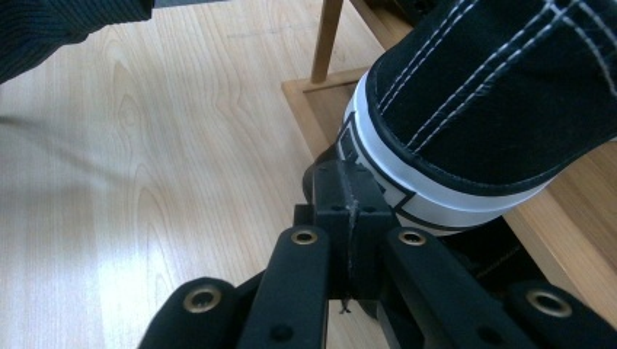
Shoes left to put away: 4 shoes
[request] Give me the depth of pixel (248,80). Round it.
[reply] 40 centimetres
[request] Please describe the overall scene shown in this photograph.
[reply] The photograph looks down past a black gripper toward a dark fabric shoe with a white rubber sole and pale stitching. The shoe is beside a light wooden rack that stands on a pale wood-grain floor. Part of a dark, ribbed fabric item is visible in the upper left corner.
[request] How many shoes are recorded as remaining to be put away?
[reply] 4 shoes.
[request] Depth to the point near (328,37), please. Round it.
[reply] 34 centimetres
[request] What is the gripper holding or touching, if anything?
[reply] The white sole of a dark shoe, it appears.
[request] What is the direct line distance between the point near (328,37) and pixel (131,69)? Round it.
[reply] 24 centimetres
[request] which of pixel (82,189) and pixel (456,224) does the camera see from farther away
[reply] Pixel (82,189)
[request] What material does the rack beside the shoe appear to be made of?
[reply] Light-coloured wood.
